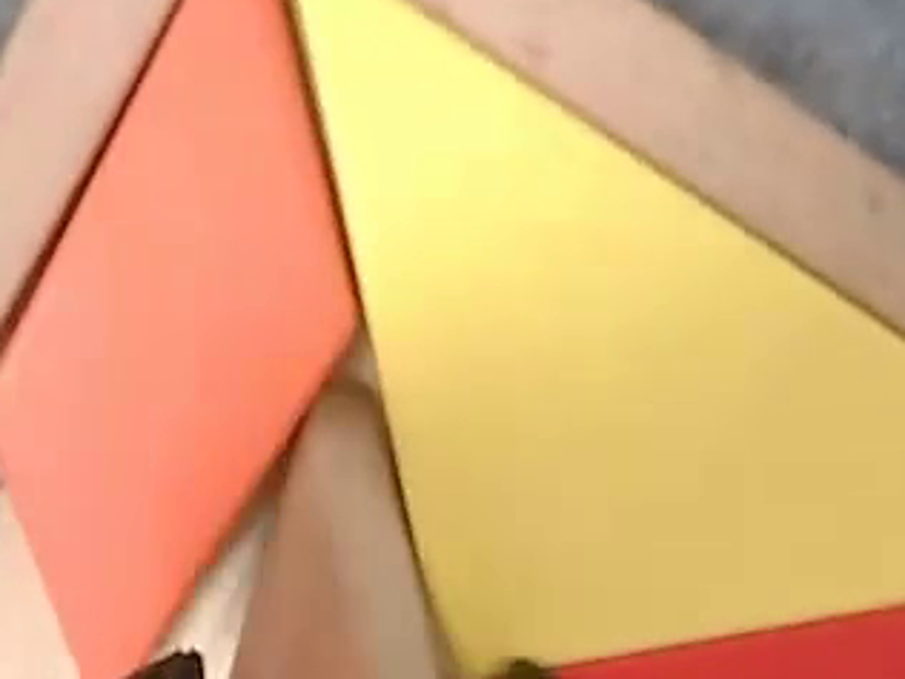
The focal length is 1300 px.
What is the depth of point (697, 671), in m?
0.13
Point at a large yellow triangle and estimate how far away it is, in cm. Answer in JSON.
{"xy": [665, 445], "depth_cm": 11.8}
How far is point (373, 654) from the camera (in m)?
0.11
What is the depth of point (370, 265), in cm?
11.4
